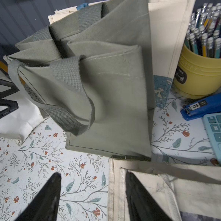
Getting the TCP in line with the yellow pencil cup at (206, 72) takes 24.0cm to the right and 3.3cm up.
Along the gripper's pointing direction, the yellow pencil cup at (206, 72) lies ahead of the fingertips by 21.0cm.
